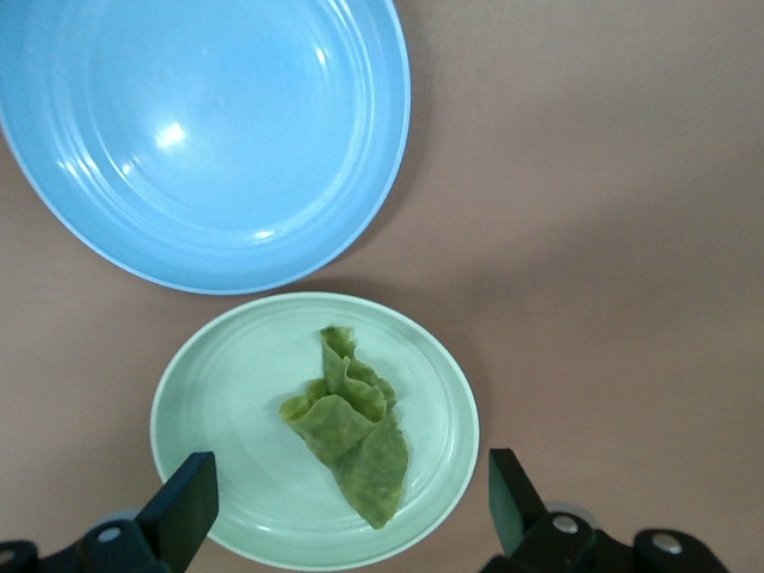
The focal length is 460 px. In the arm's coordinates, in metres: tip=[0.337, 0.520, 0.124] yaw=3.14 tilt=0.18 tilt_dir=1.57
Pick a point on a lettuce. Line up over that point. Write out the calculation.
Lettuce: pixel (353, 424)
Spot straight below the gripper: (364, 332)
Gap right in the image ≈ -0.006 m
Gap up in the image ≈ -0.045 m
Image right, in the arm's axes = (cos(yaw), sin(yaw)) = (cos(3.14), sin(3.14)) = (-1.000, 0.002)
Image up, in the arm's axes = (-sin(yaw), cos(yaw)) = (-0.002, -1.000)
Move = gap right × image right + gap up × image up = -0.006 × (-1.000, 0.002) + (-0.045) × (-0.002, -1.000) = (0.006, 0.045) m
New position = tip + move = (0.337, 0.520) + (0.006, 0.045) = (0.343, 0.565) m
Distance to move = √(0.006² + 0.045²) = 0.045 m
Lined up before moving (within 0.02 m)? 0.045 ≥ 0.02, so no
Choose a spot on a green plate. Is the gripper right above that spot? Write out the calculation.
Green plate: pixel (215, 394)
Spot straight below the gripper: (364, 332)
Gap right in the image ≈ -0.093 m
Gap up in the image ≈ -0.040 m
Image right, in the arm's axes = (cos(yaw), sin(yaw)) = (cos(3.14), sin(3.14)) = (-1.000, 0.002)
Image up, in the arm's axes = (-sin(yaw), cos(yaw)) = (-0.002, -1.000)
Move = gap right × image right + gap up × image up = -0.093 × (-1.000, 0.002) + (-0.040) × (-0.002, -1.000) = (0.093, 0.040) m
New position = tip + move = (0.337, 0.520) + (0.093, 0.040) = (0.430, 0.560) m
Distance to move = √(0.093² + 0.040²) = 0.101 m
Lined up (within 0.02 m)? 0.101 ≥ 0.02, so no
